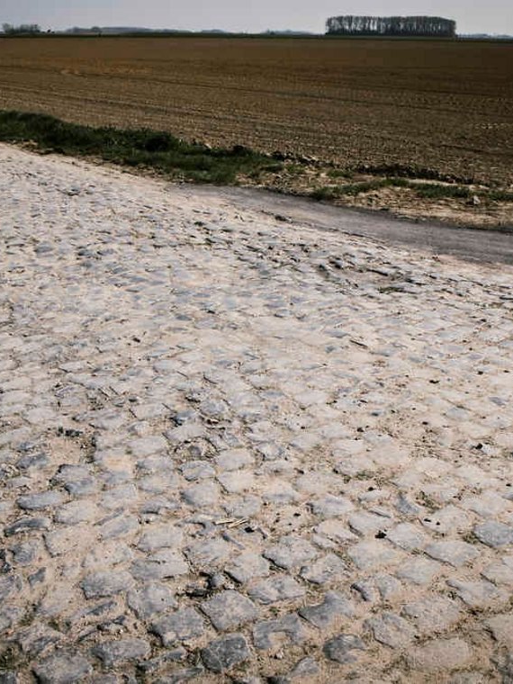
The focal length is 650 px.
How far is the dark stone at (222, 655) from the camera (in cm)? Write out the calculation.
Endpoints: (203, 663), (248, 643)
Actual size ≈ 23.9 cm
Size in the image = √((248 − 203)² + (663 − 643)²) = 49 px
Distance = focal length × actual size / size in the image = 650 × 23.9 / 49 = 317.0 cm
